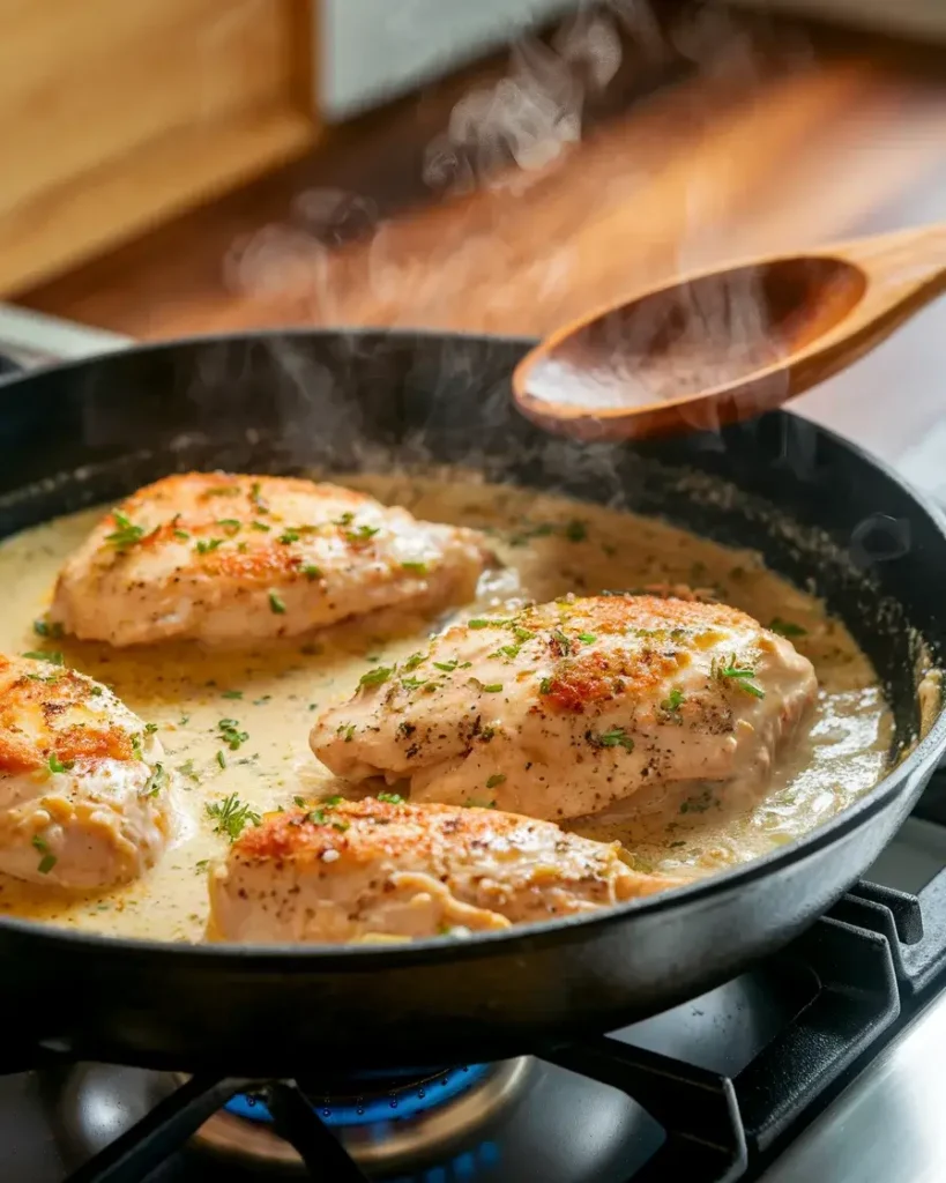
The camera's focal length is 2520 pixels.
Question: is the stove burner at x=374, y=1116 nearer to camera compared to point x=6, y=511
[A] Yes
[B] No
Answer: [A]

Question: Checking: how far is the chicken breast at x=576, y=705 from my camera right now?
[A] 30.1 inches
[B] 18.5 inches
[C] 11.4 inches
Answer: [A]

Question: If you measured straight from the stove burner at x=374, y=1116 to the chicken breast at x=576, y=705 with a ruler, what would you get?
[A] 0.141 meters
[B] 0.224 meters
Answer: [A]

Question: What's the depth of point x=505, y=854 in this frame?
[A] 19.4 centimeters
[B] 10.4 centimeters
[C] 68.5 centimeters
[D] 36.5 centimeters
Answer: [C]

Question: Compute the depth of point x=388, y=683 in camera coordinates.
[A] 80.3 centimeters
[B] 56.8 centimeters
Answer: [A]

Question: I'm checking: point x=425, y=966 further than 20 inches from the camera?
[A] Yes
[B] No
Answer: [A]

